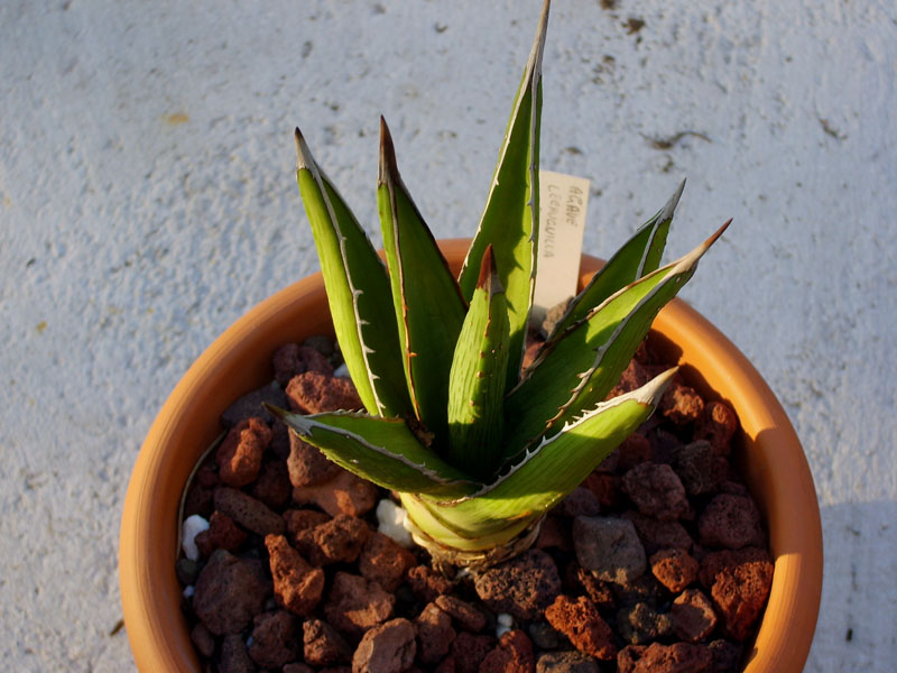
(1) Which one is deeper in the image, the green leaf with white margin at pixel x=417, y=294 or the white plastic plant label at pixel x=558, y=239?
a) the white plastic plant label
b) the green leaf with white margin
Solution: a
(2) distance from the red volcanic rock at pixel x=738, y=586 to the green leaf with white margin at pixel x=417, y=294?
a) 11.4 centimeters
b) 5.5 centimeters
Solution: a
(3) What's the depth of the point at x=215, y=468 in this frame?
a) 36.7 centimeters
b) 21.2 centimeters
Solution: a
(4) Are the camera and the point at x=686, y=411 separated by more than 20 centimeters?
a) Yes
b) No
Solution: a
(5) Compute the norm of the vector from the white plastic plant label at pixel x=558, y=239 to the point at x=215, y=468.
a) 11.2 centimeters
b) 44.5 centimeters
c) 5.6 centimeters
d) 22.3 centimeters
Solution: a
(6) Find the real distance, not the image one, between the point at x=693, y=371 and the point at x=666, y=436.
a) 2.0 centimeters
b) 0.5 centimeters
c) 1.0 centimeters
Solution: a
